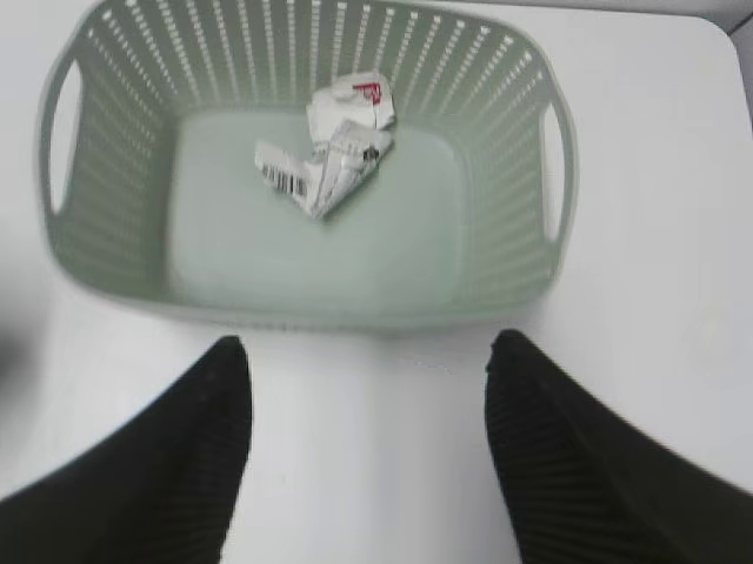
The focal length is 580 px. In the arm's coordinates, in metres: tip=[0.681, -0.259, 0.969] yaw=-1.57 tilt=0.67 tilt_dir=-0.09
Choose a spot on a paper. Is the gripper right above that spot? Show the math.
Paper: pixel (331, 159)
Spot straight below the gripper: (341, 395)
Gap right in the picture ≈ -0.006 m
Gap up in the picture ≈ 0.116 m
Picture right, in the arm's axes = (cos(yaw), sin(yaw)) = (cos(-1.57), sin(-1.57)) = (0.001, -1.000)
Picture up, in the arm's axes = (-sin(yaw), cos(yaw)) = (1.000, 0.001)
Move = gap right × picture right + gap up × picture up = -0.006 × (0.001, -1.000) + 0.116 × (1.000, 0.001) = (0.116, 0.006) m
Target = tip + move = (0.681, -0.259) + (0.116, 0.006) = (0.797, -0.253) m
Length of the move = √(0.116² + 0.006²) = 0.116 m
Lined up (within 0.02 m)? 0.116 ≥ 0.02, so no
